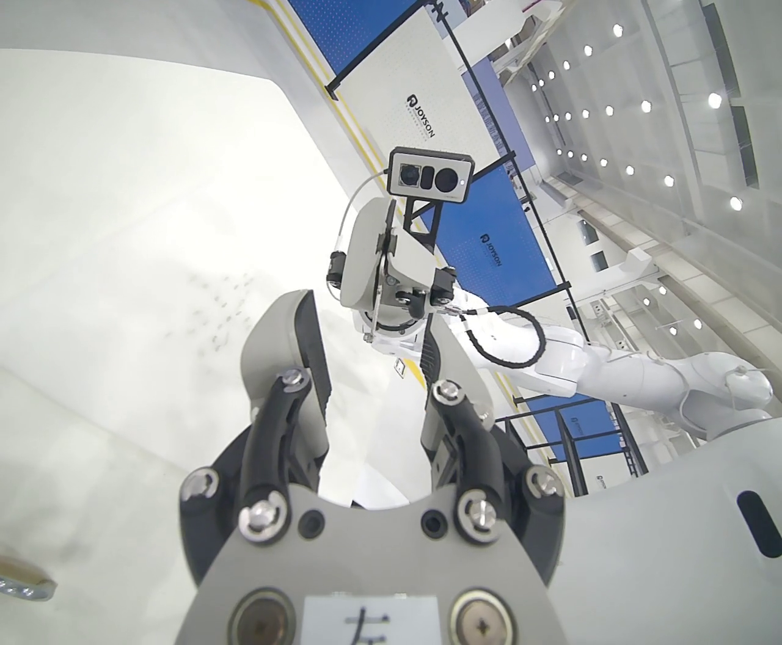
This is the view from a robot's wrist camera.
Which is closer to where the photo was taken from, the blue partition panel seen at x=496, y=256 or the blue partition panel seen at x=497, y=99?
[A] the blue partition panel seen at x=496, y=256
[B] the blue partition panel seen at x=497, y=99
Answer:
A
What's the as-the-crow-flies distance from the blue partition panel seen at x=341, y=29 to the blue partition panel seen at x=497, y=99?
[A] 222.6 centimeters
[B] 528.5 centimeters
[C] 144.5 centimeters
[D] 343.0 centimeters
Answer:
D
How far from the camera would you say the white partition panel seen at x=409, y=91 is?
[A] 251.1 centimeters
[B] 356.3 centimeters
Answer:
A
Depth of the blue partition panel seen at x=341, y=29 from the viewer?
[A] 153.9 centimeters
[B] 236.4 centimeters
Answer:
B
